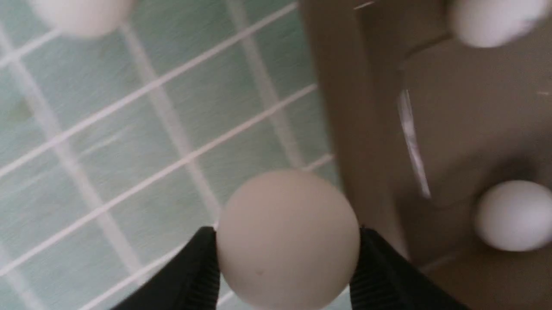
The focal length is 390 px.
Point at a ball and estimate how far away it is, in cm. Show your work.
Position in the image: (288, 234)
Opposite edges: (217, 240), (359, 240)
Size in pixels = 359 - 217 = 142 px
True size ≈ 3.7 cm
Depth = focal length × true size / size in pixels = 390 × 3.7 / 142 = 10.2 cm
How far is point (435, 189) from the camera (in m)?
0.209
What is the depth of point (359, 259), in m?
0.105
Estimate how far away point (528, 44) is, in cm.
20.0
